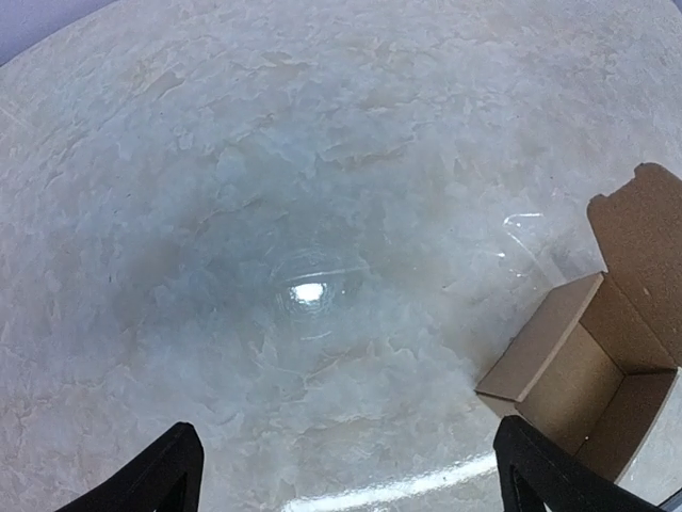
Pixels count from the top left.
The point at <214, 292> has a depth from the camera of 268 mm.
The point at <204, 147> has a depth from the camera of 294 mm.
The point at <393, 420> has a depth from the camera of 246 mm.
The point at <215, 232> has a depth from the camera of 278 mm.
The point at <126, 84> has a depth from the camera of 315 mm.
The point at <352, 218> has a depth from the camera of 277 mm.
